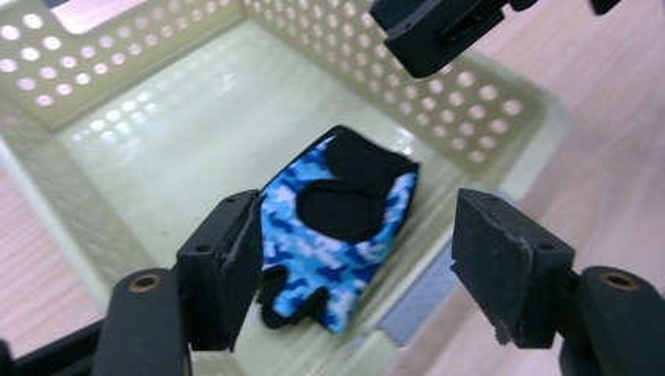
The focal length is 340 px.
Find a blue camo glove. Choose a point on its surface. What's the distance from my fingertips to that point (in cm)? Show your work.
Where the fingertips would meet: pixel (361, 210), depth: about 11.4 cm
Blue camo glove: pixel (337, 195), depth: about 21.2 cm
Forward = object depth - fingertip depth = 21.2 - 11.4 = 9.8 cm
Right of the fingertips: about -0.6 cm
Down from the fingertips: about -0.3 cm
Distance = sqrt(forward^2 + right^2 + down^2) = sqrt(9.8^2 + (-0.6)^2 + (-0.3)^2) = 9.8 cm
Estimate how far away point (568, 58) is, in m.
0.295
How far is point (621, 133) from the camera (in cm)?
25.8
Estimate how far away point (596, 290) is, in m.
0.061
